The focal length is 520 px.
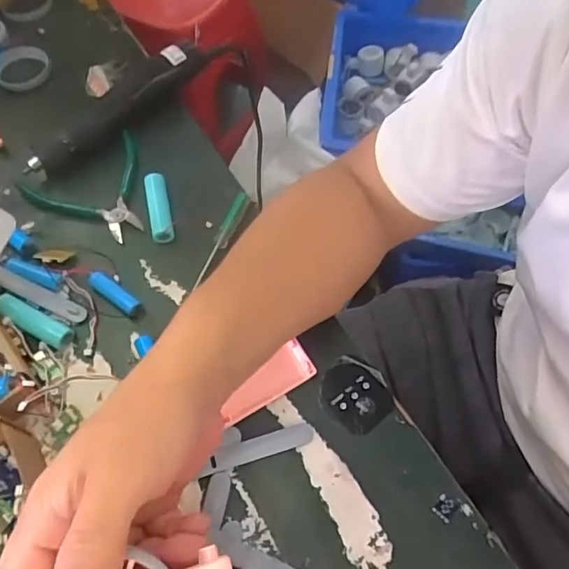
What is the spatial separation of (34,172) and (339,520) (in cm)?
40.3

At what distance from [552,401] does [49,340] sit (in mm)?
395

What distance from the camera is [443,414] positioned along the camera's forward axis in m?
0.541

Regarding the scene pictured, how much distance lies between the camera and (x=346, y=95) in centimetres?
114.7

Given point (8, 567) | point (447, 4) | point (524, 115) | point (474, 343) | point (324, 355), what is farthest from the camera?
point (447, 4)

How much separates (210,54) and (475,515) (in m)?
0.486

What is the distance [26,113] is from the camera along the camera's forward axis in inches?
22.18

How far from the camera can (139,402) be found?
253 mm

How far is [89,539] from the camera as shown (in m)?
0.203

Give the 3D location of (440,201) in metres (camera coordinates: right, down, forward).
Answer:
(0.113, -0.060, 0.375)

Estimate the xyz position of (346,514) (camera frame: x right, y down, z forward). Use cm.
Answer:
(4.3, 15.8, 35.7)

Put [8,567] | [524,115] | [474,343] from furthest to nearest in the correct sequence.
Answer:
[474,343]
[524,115]
[8,567]

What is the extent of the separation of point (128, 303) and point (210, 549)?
22.6 centimetres

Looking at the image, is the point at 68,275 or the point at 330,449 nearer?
the point at 330,449

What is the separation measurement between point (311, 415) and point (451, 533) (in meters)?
0.122

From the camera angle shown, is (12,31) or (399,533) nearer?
(399,533)

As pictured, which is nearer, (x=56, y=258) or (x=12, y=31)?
(x=56, y=258)

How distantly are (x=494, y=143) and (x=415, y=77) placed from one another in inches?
36.96

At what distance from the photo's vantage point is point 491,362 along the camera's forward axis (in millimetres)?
542

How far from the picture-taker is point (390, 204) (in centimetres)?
42.2

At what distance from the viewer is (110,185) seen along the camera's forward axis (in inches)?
20.73

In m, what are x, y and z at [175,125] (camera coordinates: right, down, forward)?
(-0.112, -0.164, 0.536)

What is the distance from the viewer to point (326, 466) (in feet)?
1.221
